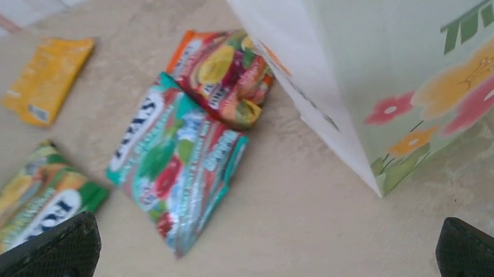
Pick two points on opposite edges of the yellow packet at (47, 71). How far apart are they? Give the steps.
True span ~ 14.4 cm
Edges: (22, 120), (65, 39)
Apparent span = sqrt((65 - 22)**2 + (120 - 39)**2) = 92 px
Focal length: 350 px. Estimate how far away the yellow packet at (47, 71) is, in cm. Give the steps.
Depth = focal length * true span / apparent span = 350 * 14.4 / 92 = 54.8 cm
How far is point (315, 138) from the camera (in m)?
0.327
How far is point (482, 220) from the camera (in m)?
0.248
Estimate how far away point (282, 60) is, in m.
0.157
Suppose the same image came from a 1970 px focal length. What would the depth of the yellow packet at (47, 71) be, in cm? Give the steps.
Depth = focal length * true span / apparent span = 1970 * 14.4 / 92 = 308.3 cm
